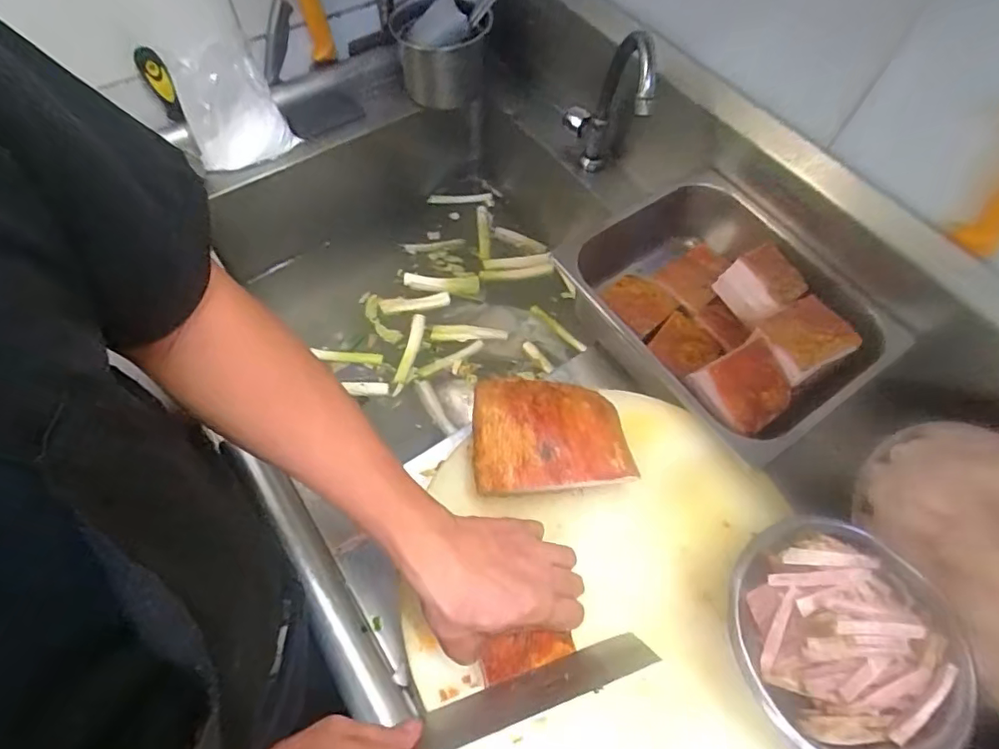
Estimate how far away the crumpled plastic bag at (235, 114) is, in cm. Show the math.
Endpoints: (206, 46), (259, 163)
Real size ≈ 18.1 cm
Size in pixels = √((259 − 206)² + (163 − 46)²) = 128 px
Focal length ≈ 540 px
Depth = focal length × real size / size in pixels = 540 × 18.1 / 128 = 76.4 cm
